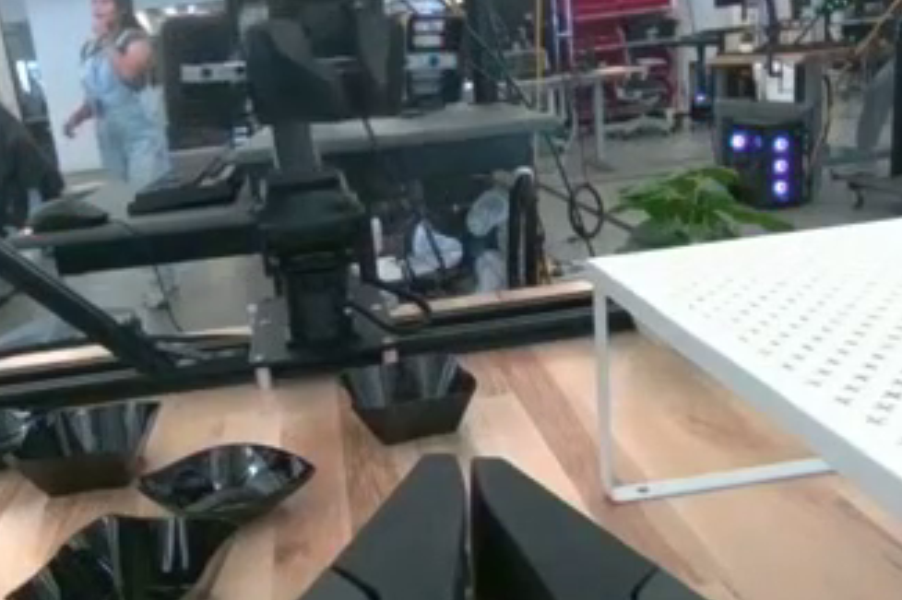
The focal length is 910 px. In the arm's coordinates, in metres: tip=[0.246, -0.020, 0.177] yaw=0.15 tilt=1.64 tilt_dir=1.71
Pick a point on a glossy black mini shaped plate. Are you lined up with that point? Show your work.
Glossy black mini shaped plate: pixel (148, 554)
Going straight down, the gripper lands: below the picture
Offset right in the picture ≈ -0.153 m
Offset up in the picture ≈ 0.322 m
Picture right, in the arm's axes = (cos(yaw), sin(yaw)) = (cos(0.15), sin(0.15)) = (0.989, 0.149)
Picture up, in the arm's axes = (-sin(yaw), cos(yaw)) = (-0.149, 0.989)
Move = offset right × picture right + offset up × picture up = -0.153 × (0.989, 0.149) + 0.322 × (-0.149, 0.989) = (-0.199, 0.296) m
New position = tip + move = (0.246, -0.020) + (-0.199, 0.296) = (0.047, 0.276) m
Distance to move = √((-0.199)² + 0.296²) = 0.357 m
Lined up (within 0.02 m)? 0.357 ≥ 0.02, so no
